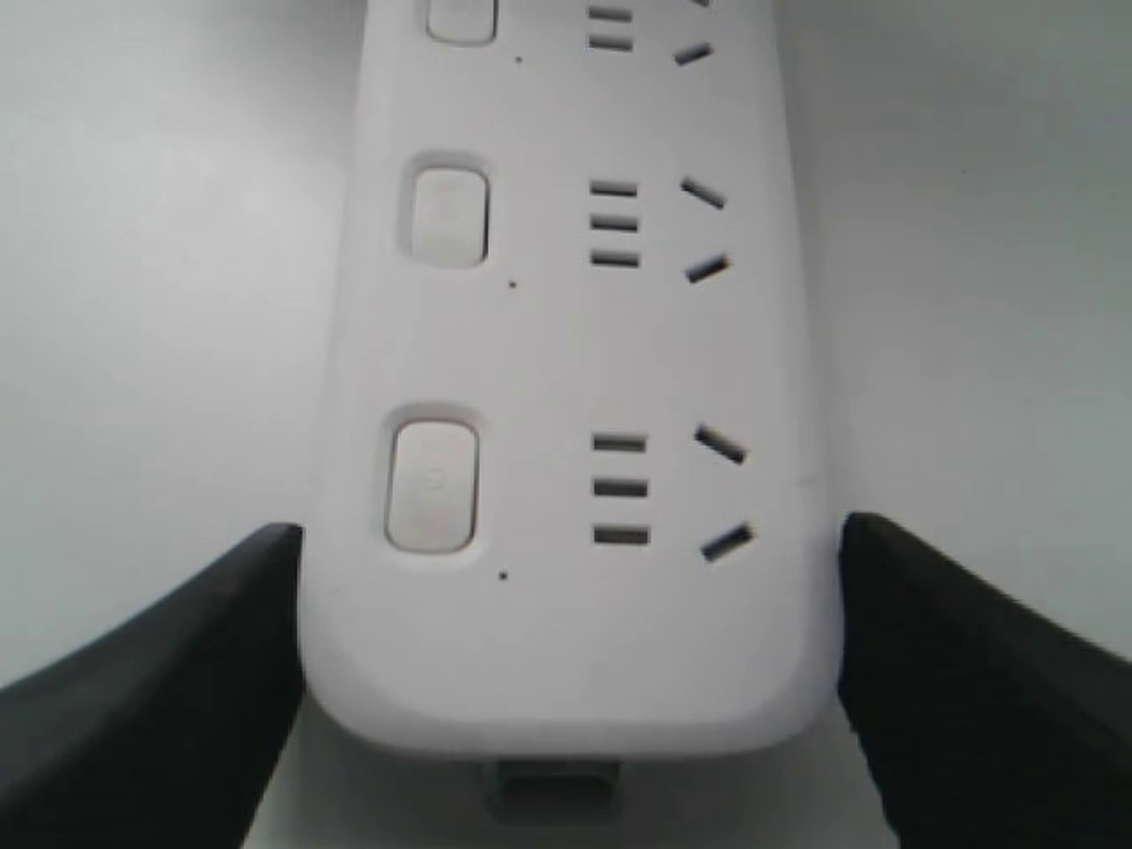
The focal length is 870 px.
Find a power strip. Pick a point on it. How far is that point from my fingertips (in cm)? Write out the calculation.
Where the fingertips would meet: pixel (575, 617), depth ≈ 12.0 cm
Power strip: pixel (572, 552), depth ≈ 10.7 cm
Forward = object depth - fingertip depth = 10.7 - 12.0 = -1.3 cm
Right of the fingertips ≈ -0.1 cm
Down from the fingertips ≈ -1.1 cm
Total distance = √(forward² + right² + down²) = √((-1.3)² + (-0.1)² + (-1.1)²) = 1.7 cm
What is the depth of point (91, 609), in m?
0.128
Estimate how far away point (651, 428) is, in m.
0.114
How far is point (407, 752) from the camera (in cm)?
10.0
